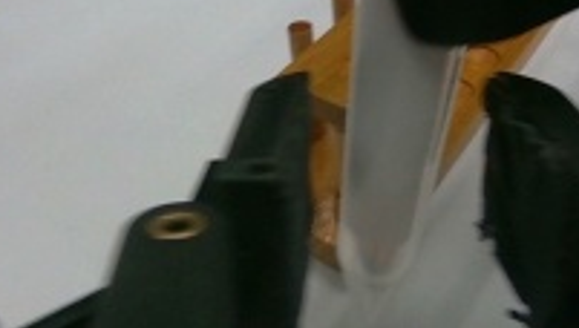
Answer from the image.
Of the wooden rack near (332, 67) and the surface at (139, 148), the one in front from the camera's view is the wooden rack near (332, 67).
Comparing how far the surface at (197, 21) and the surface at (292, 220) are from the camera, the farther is the surface at (197, 21).
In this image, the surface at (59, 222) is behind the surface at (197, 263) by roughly 208 mm.
